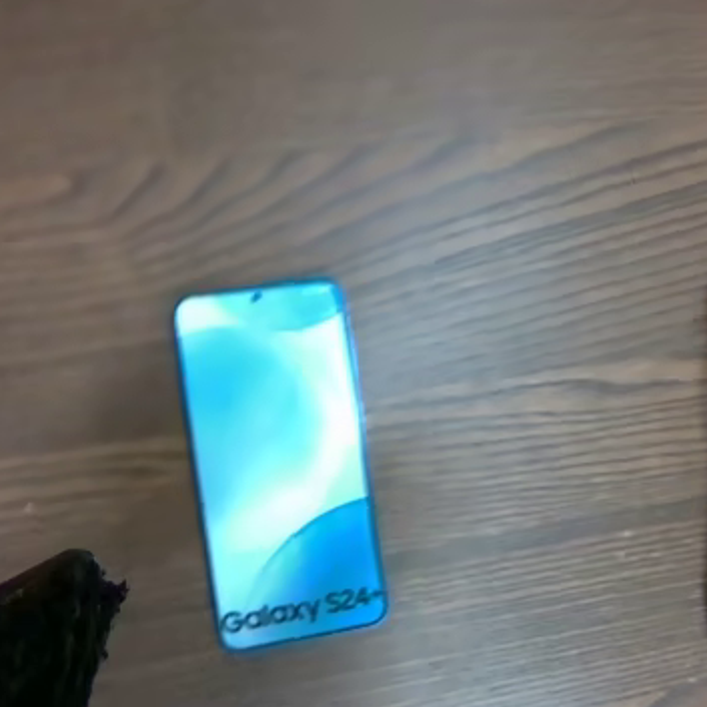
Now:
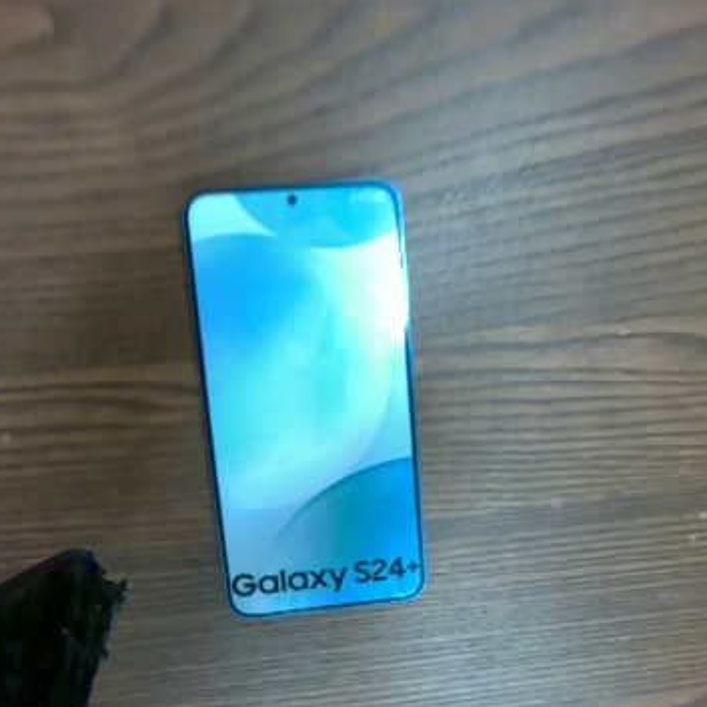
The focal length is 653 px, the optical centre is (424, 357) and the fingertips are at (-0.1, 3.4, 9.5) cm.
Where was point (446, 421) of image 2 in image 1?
[395, 468]
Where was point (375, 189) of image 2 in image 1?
[321, 283]
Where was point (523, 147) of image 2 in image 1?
[436, 244]
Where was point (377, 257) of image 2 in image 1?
[327, 335]
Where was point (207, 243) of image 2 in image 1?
[192, 335]
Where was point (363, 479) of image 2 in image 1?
[328, 520]
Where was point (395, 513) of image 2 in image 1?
[357, 548]
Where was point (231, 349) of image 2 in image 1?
[215, 419]
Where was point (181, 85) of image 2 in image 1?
[167, 218]
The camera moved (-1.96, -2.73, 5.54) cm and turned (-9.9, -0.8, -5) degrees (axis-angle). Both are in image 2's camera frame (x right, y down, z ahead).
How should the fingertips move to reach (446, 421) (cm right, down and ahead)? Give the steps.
Same point in image 1: (395, 468)
Lens distortion: small
Corrected for the turn = (395, 468) rotated by (9.9, 0.8, 5) degrees = (400, 352)
Disparity in y = 352 - 421 = -69 px
Pixels from centre = 352 - 357 = -5 px
Depth = (focal length · move down - pixels from centre · move ahead) / disparity = (653 · (-2.73) - (-5) · 5.54) / (-69) = (-1782.69 - (-27.7)) / (-69) = -1754.99 / (-69) = 25.4 cm
Right of the camera = (x - centre x) · depth / focal length = (446 - 424) · 25.4 / 653 = 0.9 cm
Down from the camera = (y - centre y) · depth / focal length = (421 - 357) · 25.4 / 653 = 2.5 cm
From the fingertips = (right, down, depth) - fingertips = (0.9, 2.5, 25.4) - (-0.1, 3.4, 9.5) = (1.0, -0.9, 15.9) cm
Is that point where the fingertips would close? no
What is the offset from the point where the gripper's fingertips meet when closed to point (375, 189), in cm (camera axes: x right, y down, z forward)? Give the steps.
Same point in image 1: (321, 283)
Lens distortion: small
Corrected for the turn = (321, 283) rotated by (9.9, 0.8, 5) degrees = (339, 157)
Disparity in x = 339 - 375 = -36 px
Pixels from centre = 339 - 424 = -85 px
Depth = (focal length · move right - pixels from centre · move ahead) / disparity = (653 · (-1.96) - (-85) · 5.54) / (-36) = (-1279.88 - (-470.9)) / (-36) = -808.98 / (-36) = 22.5 cm
Right of the camera = (x - centre x) · depth / focal length = (375 - 424) · 22.5 / 653 = -1.7 cm
Down from the camera = (y - centre y) · depth / focal length = (189 - 357) · 22.5 / 653 = -5.8 cm
From the fingertips = (right, down, depth) - fingertips = (-1.7, -5.8, 22.5) - (-0.1, 3.4, 9.5) = (-1.6, -9.2, 13.0) cm
Is that point where the fingertips would close? no
